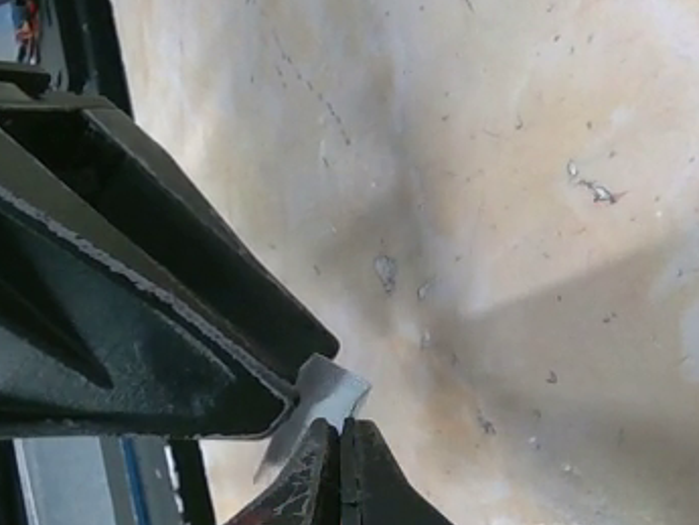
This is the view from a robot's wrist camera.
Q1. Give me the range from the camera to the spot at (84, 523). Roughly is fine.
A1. 21 in, roughly.

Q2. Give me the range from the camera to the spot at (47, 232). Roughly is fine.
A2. 5 in, roughly.

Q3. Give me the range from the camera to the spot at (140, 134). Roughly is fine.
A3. 8 in, roughly.

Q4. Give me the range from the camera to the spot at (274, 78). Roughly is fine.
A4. 9 in, roughly.

